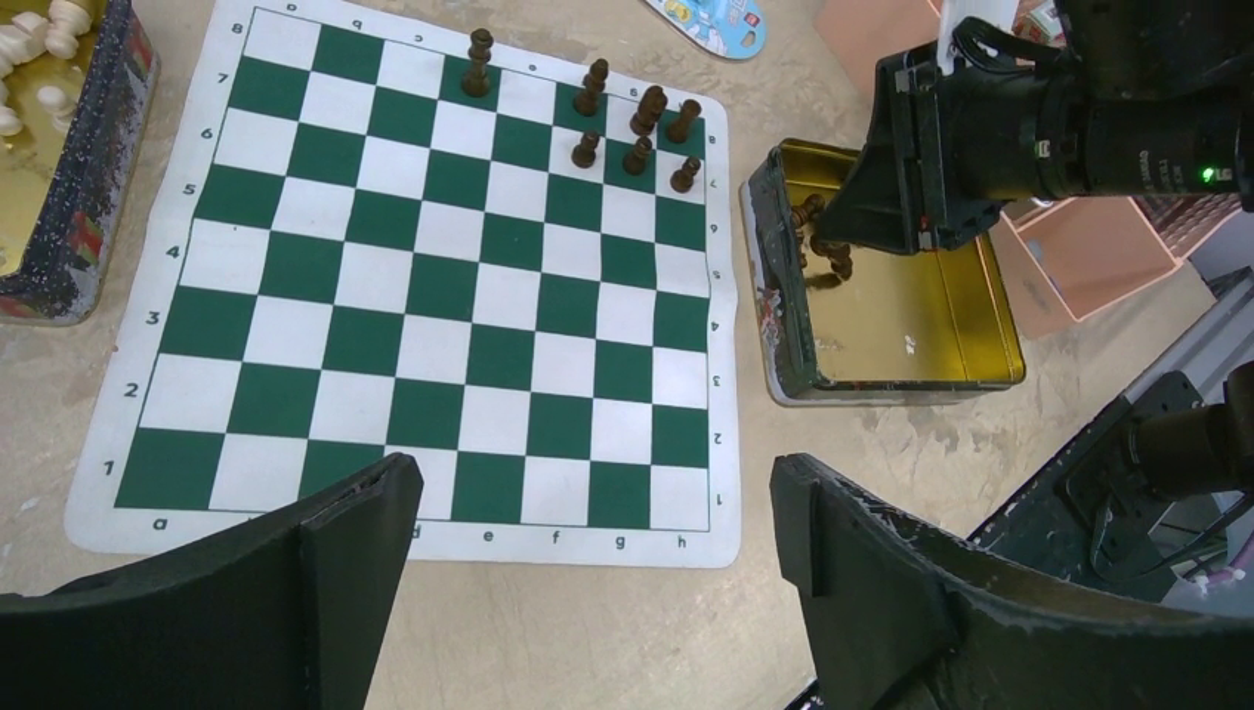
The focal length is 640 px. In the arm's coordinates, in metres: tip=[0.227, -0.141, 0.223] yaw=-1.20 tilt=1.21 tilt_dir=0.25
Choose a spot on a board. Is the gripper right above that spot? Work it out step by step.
Board: pixel (445, 299)
Where the gripper would land: (496, 543)
Error right in the picture: about -0.040 m
Error up in the picture: about 0.134 m
Picture right, in the arm's axes = (cos(yaw), sin(yaw)) = (cos(-1.20), sin(-1.20)) = (0.362, -0.932)
Picture up, in the arm's axes = (-sin(yaw), cos(yaw)) = (0.932, 0.362)
Move = error right * picture right + error up * picture up = -0.040 * (0.362, -0.932) + 0.134 * (0.932, 0.362) = (0.110, 0.086) m
Target = tip + move = (0.227, -0.141) + (0.110, 0.086) = (0.337, -0.055) m
Length of the move = sqrt(0.110^2 + 0.086^2) = 0.140 m
Lined up (within 0.02 m)? 0.140 >= 0.02, so no
